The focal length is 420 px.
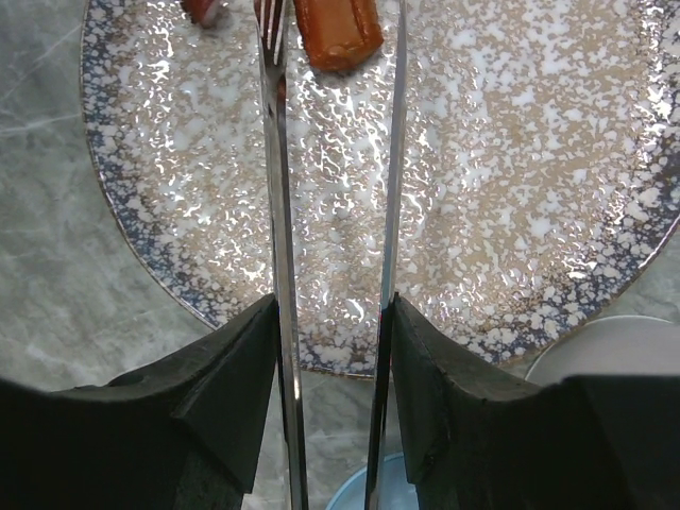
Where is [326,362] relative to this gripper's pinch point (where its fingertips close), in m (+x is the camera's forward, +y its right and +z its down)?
(0.030, -0.004, 0.029)

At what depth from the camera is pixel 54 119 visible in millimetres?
211

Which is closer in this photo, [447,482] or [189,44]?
[447,482]

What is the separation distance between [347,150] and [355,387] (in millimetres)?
112

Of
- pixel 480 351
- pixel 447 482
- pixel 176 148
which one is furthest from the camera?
pixel 176 148

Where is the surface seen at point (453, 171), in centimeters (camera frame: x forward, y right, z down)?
(18.9, 4.8, -3.7)

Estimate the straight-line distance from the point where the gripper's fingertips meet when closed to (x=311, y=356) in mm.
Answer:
42

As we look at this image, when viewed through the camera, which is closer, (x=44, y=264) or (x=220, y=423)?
(x=220, y=423)

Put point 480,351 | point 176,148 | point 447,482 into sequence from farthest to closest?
point 176,148
point 480,351
point 447,482

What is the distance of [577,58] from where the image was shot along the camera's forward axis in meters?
0.186

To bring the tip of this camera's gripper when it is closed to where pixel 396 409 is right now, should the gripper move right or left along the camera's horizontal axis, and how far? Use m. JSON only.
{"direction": "right", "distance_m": 0.029}

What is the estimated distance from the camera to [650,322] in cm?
19.1

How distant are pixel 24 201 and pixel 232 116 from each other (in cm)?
11.8

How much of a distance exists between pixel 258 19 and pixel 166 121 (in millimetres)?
64

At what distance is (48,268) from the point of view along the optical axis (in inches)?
8.28

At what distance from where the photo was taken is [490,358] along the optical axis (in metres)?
0.173

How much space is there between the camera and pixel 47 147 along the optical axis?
21.1 cm

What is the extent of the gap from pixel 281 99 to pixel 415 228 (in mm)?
87

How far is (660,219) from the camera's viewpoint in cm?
17.1

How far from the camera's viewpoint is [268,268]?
194 mm

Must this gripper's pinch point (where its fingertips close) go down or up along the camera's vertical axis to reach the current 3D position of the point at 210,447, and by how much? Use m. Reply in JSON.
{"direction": "down", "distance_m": 0.018}

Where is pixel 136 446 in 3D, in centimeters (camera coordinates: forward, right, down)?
(5.5, -2.8, 2.6)

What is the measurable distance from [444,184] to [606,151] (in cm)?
7.3

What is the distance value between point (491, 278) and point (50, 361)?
0.221 m

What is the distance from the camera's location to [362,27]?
7.12 inches

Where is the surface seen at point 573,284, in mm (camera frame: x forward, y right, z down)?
(179, 97, 14)
